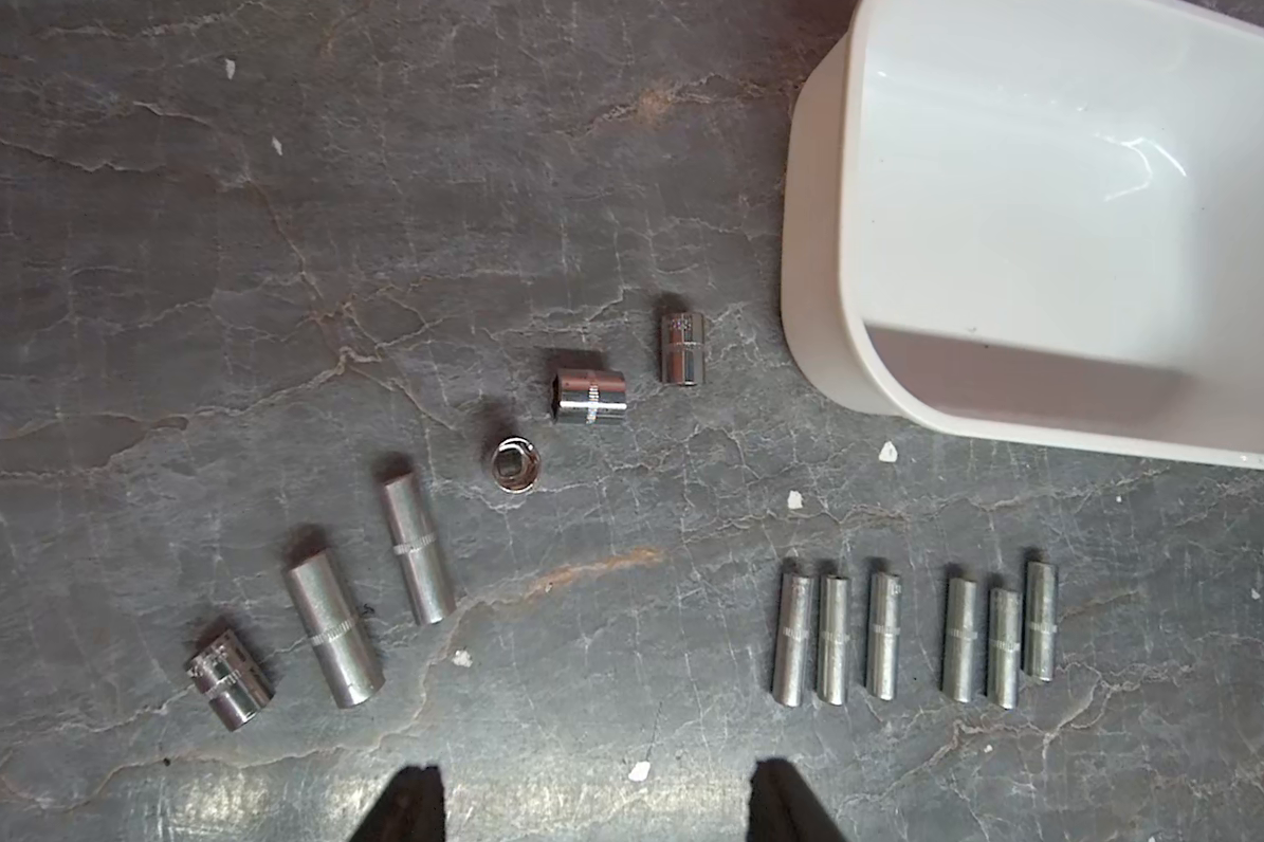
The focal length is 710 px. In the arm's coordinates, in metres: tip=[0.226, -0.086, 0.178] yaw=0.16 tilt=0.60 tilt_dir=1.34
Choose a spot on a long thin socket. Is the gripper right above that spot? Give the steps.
Long thin socket: at (343, 647)
Going straight down, the gripper lands at: (475, 581)
Error right in the image ≈ -0.045 m
Error up in the image ≈ -0.016 m
Image right, in the arm's axes = (cos(yaw), sin(yaw)) = (cos(0.16), sin(0.16)) = (0.987, 0.159)
Image up, in the arm's axes = (-sin(yaw), cos(yaw)) = (-0.159, 0.987)
Move = error right · image right + error up · image up = -0.045 · (0.987, 0.159) + (-0.016) · (-0.159, 0.987) = (-0.042, -0.023) m
Target = tip + move = (0.226, -0.086) + (-0.042, -0.023) = (0.184, -0.109) m
Length of the move = √((-0.042)² + (-0.023)²) = 0.048 m
Lined up (within 0.02 m)? 0.048 ≥ 0.02, so no
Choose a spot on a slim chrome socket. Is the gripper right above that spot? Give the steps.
Slim chrome socket: at (886, 590)
Going straight down, the gripper lands at: (475, 581)
Error right in the image ≈ 0.171 m
Error up in the image ≈ -0.010 m
Image right, in the arm's axes = (cos(yaw), sin(yaw)) = (cos(0.16), sin(0.16)) = (0.987, 0.159)
Image up, in the arm's axes = (-sin(yaw), cos(yaw)) = (-0.159, 0.987)
Move = error right · image right + error up · image up = 0.171 · (0.987, 0.159) + (-0.010) · (-0.159, 0.987) = (0.170, 0.017) m
Target = tip + move = (0.226, -0.086) + (0.170, 0.017) = (0.396, -0.069) m
Length of the move = √(0.170² + 0.017²) = 0.171 m
Lined up (within 0.02 m)? 0.171 ≥ 0.02, so no
